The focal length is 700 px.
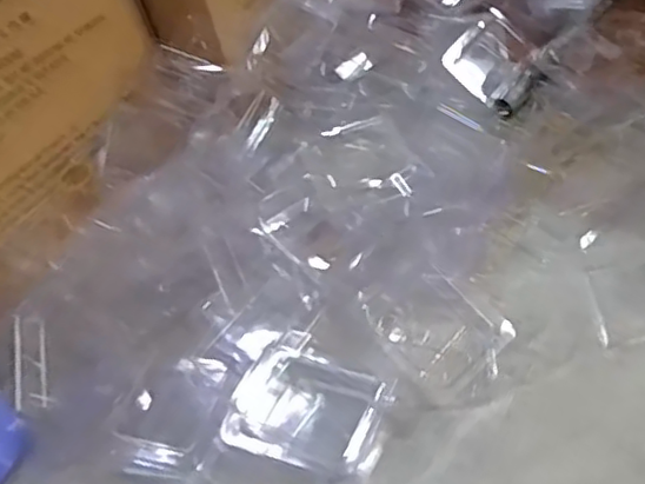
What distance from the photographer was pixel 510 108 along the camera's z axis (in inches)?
26.19

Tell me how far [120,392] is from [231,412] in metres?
0.080

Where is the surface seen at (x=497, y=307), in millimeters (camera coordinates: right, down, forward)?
(130, 48, 510)

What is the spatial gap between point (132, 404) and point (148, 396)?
0.011 meters

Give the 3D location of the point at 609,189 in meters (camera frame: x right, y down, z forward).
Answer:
(0.248, -0.045, 0.571)

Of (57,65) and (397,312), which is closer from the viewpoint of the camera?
(397,312)

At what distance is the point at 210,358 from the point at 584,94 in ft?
1.414

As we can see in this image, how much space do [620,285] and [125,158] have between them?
45.7 centimetres

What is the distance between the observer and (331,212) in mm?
589

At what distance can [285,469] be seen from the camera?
46.1 centimetres

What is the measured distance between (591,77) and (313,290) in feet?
1.231

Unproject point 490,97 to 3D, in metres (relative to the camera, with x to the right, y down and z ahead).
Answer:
(0.167, -0.144, 0.668)

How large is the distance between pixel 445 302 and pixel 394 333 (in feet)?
0.154

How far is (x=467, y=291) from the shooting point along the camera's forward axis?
51.9 cm

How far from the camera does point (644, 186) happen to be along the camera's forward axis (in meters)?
0.567

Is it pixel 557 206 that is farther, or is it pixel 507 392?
pixel 557 206

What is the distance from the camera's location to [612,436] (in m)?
0.427

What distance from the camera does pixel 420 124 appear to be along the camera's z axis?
592mm

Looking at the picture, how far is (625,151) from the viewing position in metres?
0.597

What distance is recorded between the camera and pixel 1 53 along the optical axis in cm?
58.1
